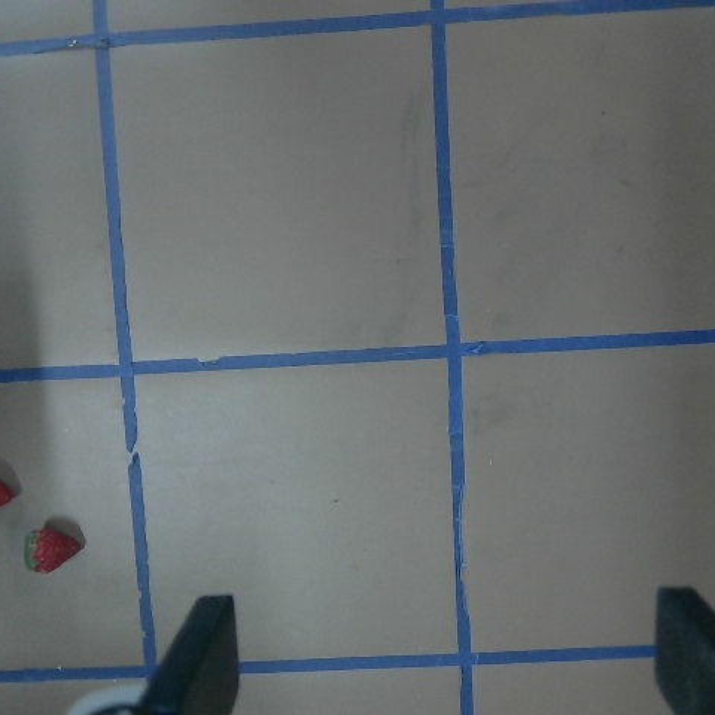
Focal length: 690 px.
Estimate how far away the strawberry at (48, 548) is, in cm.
52.2
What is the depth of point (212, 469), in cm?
52.4
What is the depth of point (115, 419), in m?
0.522
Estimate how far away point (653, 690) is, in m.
0.533
